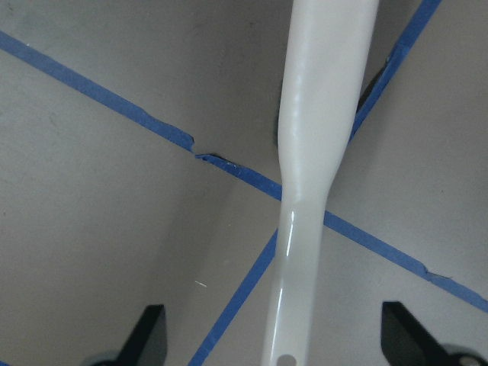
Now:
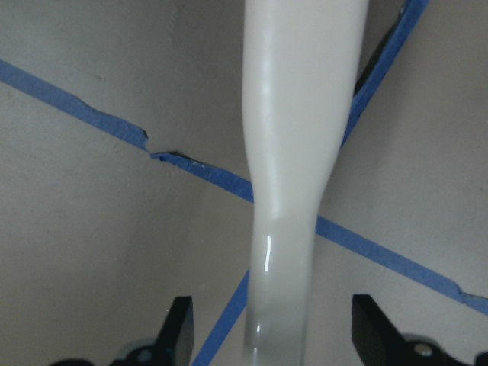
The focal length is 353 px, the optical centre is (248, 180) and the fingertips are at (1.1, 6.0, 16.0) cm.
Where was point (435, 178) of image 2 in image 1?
[409, 181]
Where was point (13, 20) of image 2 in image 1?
[99, 50]
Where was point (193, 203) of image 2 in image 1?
[224, 194]
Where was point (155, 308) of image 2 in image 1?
[186, 279]
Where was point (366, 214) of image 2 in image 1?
[357, 208]
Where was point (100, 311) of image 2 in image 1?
[141, 280]
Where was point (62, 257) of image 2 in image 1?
[115, 234]
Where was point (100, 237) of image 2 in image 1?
[148, 219]
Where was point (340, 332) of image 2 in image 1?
[332, 300]
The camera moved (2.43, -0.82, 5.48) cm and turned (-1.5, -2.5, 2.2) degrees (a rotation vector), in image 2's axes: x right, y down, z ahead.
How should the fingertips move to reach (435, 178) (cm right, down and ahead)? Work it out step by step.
In image 1: (409, 181)
Lens distortion: small, but the parallax is too slight for a reliable depth
Depth ≈ 18.0 cm
Right of the camera = (x - centre x) · depth / focal length = (435 - 248) · 18.0 / 353 = 9.5 cm
Down from the camera = (y - centre y) · depth / focal length = (178 - 180) · 18.0 / 353 = -0.1 cm
Offset = (right, down, depth) - fingertips = (9.5, -0.1, 18.0) - (1.1, 6.0, 16.0) = (8.4, -6.1, 2.0) cm
If I closed now, would that point be between the fingertips? no
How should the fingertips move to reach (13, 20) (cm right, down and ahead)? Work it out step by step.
In image 1: (99, 50)
Lens distortion: small
Without the rotation = (99, 50) rotated by (1.5, 2.5, -2.2) degrees = (111, 47)
Parallax in x = 111 - 13 = 98 px
Pixels from centre = 111 - 248 = -137 px
Depth = (focal length · move right - pixels from centre · move ahead) / parallax = (353 · 2.43 - (-137) · 5.48) / 98 = (857.79 - (-750.76)) / 98 = 1608.55 / 98 = 16.4 cm
Right of the camera = (x - centre x) · depth / focal length = (13 - 248) · 16.4 / 353 = -10.9 cm
Down from the camera = (y - centre y) · depth / focal length = (20 - 180) · 16.4 / 353 = -7.4 cm
Offset = (right, down, depth) - fingertips = (-10.9, -7.4, 16.4) - (1.1, 6.0, 16.0) = (-12.0, -13.4, 0.4) cm
If I closed now, would that point be between the fingertips? no
